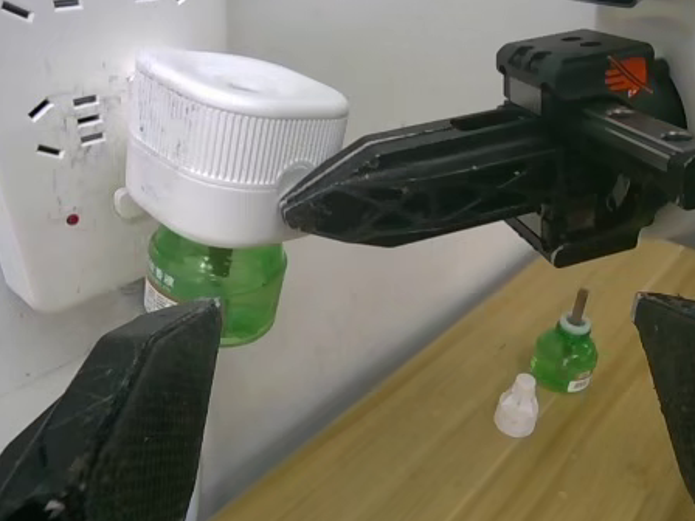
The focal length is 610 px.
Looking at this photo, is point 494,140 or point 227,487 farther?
point 227,487

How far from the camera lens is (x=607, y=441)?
37.6 centimetres

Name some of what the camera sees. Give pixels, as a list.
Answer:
- small clear cap [515,405]

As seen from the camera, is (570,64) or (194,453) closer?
(194,453)

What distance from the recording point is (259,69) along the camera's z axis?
0.568 ft

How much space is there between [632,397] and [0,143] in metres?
0.395

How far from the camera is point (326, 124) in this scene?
0.151 meters

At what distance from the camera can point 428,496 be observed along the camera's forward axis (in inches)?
13.52

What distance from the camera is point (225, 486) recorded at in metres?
0.348

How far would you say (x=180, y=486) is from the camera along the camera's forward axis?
0.081 metres

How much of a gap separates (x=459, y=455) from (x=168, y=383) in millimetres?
321

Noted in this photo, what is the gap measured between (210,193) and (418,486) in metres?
0.260

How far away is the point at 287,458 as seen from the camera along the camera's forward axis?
37.1 centimetres

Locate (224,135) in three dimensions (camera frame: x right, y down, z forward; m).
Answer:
(-0.028, -0.029, 0.142)

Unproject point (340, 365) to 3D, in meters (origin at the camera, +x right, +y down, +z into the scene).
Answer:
(-0.004, 0.068, 0.398)

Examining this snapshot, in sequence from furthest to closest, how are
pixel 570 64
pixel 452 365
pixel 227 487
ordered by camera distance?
pixel 452 365, pixel 227 487, pixel 570 64

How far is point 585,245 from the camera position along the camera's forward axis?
0.536 feet
